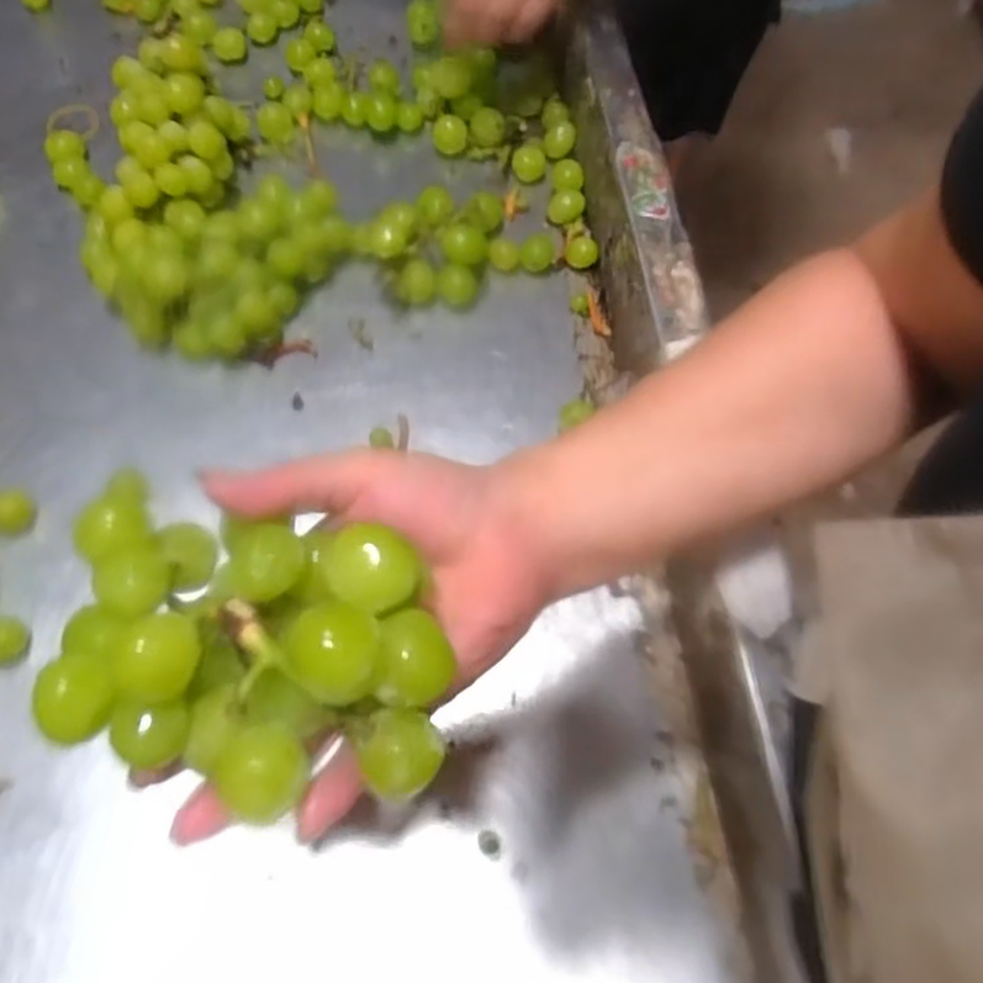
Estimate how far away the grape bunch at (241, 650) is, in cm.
25.5
